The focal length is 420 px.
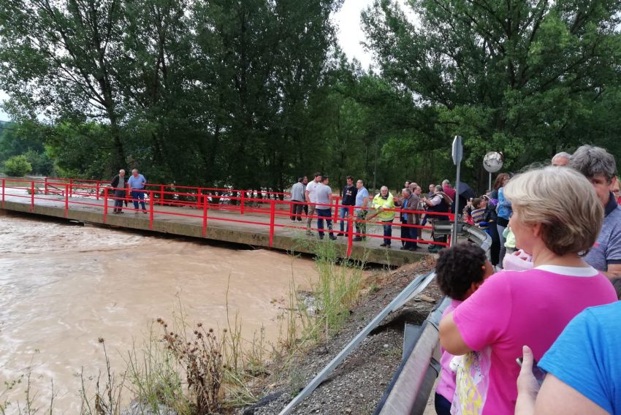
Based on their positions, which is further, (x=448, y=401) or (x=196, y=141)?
(x=196, y=141)

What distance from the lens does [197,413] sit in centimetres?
334

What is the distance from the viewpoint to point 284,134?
27406 mm

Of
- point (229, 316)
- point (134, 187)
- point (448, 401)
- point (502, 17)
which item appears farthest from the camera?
point (502, 17)

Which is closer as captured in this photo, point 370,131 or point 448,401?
point 448,401

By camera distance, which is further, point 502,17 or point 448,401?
point 502,17

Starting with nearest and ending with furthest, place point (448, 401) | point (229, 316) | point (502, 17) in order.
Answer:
point (448, 401) → point (229, 316) → point (502, 17)

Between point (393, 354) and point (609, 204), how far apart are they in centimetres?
189

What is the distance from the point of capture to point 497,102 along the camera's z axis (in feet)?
66.4

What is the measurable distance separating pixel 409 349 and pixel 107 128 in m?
22.5

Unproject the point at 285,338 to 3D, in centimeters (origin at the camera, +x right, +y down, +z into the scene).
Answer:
(-32, 169, 540)

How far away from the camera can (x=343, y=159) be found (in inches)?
1438

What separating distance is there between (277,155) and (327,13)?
9.96 meters

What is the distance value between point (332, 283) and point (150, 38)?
19.4 metres

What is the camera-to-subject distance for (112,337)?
18.1 feet

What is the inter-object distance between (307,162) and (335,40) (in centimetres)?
848

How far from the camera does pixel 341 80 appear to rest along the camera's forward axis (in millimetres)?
27047

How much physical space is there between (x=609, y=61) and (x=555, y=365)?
21.8 meters

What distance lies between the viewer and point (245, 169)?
2633 centimetres

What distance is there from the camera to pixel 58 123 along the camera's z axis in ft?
70.0

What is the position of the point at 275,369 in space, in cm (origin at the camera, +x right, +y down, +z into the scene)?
(-34, 159, 411)

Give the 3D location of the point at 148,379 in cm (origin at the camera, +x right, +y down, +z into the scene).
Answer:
(-136, 145, 353)

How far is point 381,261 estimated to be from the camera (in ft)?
30.3
